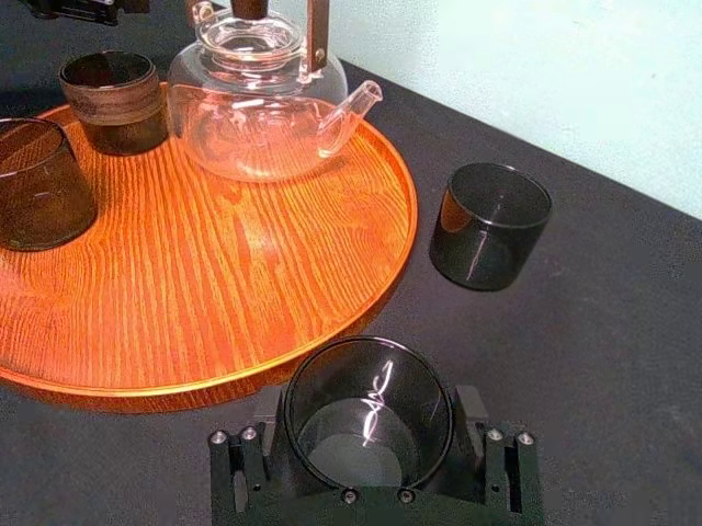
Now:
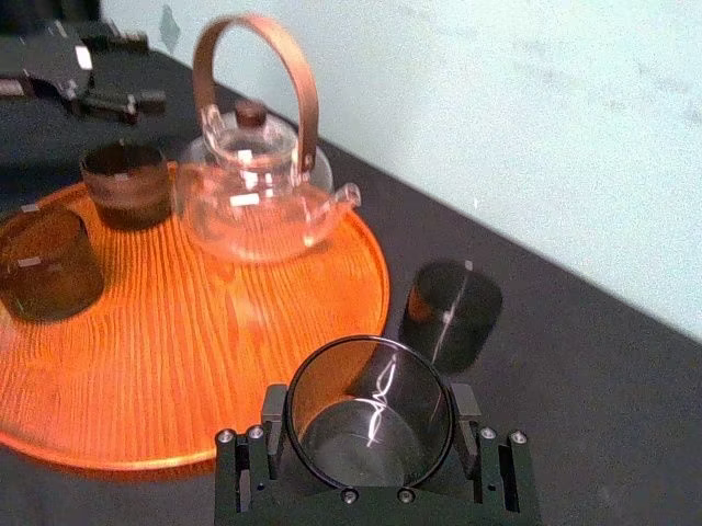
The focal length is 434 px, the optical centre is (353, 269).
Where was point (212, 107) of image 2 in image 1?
[203, 4]
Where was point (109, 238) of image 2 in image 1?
[100, 162]
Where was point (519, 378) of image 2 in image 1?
[567, 295]
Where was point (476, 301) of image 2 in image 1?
[517, 210]
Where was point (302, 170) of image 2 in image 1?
[312, 68]
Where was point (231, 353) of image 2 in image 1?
[244, 276]
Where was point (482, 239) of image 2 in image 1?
[514, 152]
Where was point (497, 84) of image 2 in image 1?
out of view
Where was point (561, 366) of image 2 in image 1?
[612, 281]
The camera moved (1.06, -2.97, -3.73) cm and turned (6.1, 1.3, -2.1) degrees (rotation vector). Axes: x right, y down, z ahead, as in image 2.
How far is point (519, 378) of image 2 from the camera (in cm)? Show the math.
Match in image 1: (567, 295)
Lens distortion: small
Corrected for the turn = (567, 295) rotated by (-6.1, -1.3, 2.1) degrees = (556, 349)
Shift in x = 556 - 519 = 37 px
Pixels from centre = 556 - 353 = 203 px
Depth = (focal length * move right - pixels from centre * move ahead) / shift = (434 * 1.06 - 203 * (-3.73)) / 37 = (460.04 - (-757.19)) / 37 = 1217.23 / 37 = 32.9 cm
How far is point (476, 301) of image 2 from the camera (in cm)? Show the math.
Match in image 1: (517, 210)
Lens distortion: small
Corrected for the turn = (517, 210) rotated by (-6.1, -1.3, 2.1) degrees = (506, 263)
Shift in y = 263 - 301 = -38 px
Pixels from centre = 263 - 269 = -6 px
Depth = (focal length * move down - pixels from centre * move ahead) / shift = (434 * (-2.97) - (-6) * (-3.73)) / (-38) = (-1288.98 - 22.38) / (-38) = -1311.36 / (-38) = 34.5 cm
